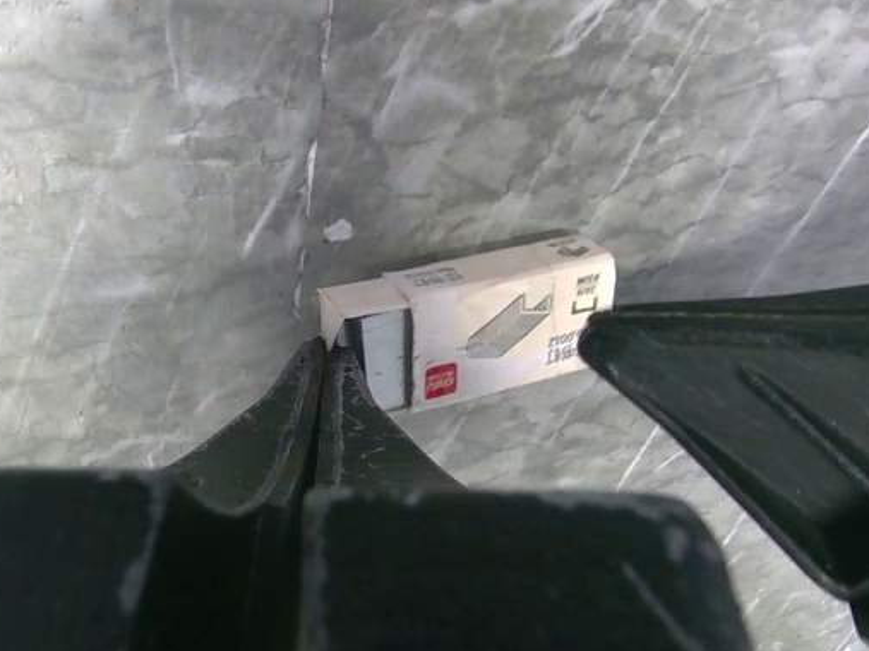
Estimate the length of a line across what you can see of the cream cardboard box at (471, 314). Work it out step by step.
Physical span ≈ 3.3 cm
Endpoints: (460, 259), (488, 394)
Apparent span = sqrt((488 - 460)^2 + (394 - 259)^2) = 138 px
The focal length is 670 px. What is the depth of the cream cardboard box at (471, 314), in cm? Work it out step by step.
Distance from the camera = focal length * physical span / apparent span = 670 * 3.3 / 138 = 16.0 cm
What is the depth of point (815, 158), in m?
0.202
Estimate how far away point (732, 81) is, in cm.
18.0
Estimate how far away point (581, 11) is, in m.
0.157
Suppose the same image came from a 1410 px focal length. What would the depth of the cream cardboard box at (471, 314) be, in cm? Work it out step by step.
Distance from the camera = focal length * physical span / apparent span = 1410 * 3.3 / 138 = 33.7 cm
